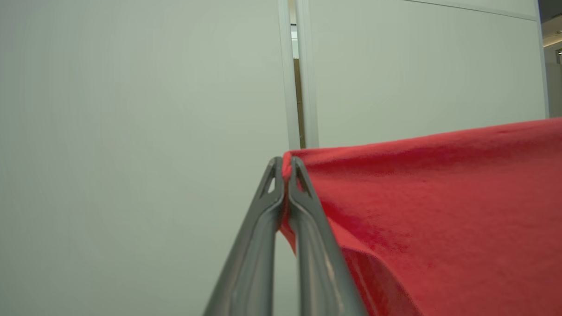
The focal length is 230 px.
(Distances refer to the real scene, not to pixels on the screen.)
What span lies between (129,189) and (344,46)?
0.752 m

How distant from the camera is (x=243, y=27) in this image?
2.124ft

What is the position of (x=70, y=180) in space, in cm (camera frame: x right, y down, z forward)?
(-49.8, 5.2, 51.6)

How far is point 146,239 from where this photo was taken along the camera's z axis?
569 millimetres

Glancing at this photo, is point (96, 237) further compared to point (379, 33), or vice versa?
point (379, 33)

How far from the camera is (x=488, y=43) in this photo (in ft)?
2.709

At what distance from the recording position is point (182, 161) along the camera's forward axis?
0.616 meters

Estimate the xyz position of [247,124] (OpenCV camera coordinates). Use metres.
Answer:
(-0.098, -0.097, 0.658)

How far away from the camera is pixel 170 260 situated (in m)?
0.588

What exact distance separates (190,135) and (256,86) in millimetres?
236

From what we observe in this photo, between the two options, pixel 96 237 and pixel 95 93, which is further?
pixel 95 93

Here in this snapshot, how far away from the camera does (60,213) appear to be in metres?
0.505

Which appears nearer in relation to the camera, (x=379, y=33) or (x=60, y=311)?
(x=60, y=311)

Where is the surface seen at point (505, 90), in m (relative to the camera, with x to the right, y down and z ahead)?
(0.873, -0.262, 0.851)

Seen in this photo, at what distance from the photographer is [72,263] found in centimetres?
51.4

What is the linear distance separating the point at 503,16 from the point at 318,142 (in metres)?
0.914

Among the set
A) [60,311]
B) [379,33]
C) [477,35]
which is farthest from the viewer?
[477,35]

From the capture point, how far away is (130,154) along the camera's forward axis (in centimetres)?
58.7

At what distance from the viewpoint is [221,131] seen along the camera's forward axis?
642 millimetres

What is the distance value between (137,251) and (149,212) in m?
0.098

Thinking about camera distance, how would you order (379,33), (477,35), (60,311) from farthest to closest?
(477,35) → (379,33) → (60,311)

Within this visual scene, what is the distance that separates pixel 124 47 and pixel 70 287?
2.025 feet

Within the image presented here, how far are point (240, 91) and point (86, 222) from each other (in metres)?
0.509
